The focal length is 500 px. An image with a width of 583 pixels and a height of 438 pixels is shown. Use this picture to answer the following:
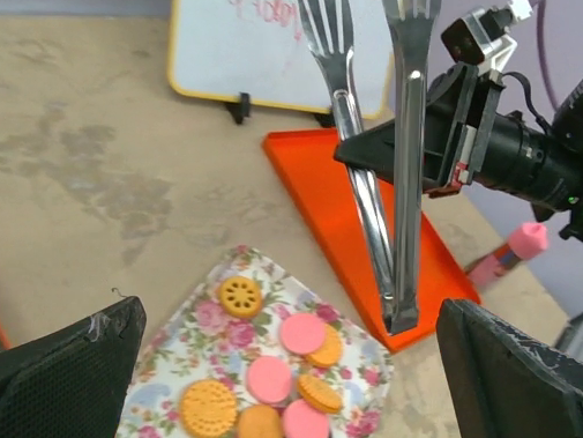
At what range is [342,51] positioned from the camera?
37.6cm

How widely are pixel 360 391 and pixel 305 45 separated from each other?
44.7cm

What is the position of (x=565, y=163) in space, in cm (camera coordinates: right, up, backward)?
(21.3, 4.3, -37.1)

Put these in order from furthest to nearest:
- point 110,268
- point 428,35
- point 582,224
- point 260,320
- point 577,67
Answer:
point 577,67
point 260,320
point 110,268
point 582,224
point 428,35

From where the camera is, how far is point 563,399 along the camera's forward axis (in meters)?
0.08

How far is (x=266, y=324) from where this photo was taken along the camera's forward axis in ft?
1.61

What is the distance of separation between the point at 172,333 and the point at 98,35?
40.1 cm

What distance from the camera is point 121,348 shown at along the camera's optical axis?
0.432ft

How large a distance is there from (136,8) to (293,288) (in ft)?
1.47

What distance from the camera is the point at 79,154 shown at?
0.51 meters

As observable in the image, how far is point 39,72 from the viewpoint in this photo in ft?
1.81

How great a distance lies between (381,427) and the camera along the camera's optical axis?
0.49 m

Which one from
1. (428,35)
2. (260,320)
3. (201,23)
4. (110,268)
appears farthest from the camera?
(201,23)

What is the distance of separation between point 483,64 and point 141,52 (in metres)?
0.44

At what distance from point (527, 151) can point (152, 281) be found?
0.34m

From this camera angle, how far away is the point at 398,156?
30.5 cm

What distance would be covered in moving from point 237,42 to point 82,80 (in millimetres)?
185

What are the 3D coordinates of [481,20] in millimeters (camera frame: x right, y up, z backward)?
(152, 158, -385)

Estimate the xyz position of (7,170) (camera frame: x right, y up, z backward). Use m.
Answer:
(-0.256, 0.044, -0.465)

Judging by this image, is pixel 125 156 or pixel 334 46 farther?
pixel 125 156

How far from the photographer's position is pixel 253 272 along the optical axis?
0.52 meters

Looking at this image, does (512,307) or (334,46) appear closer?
(334,46)
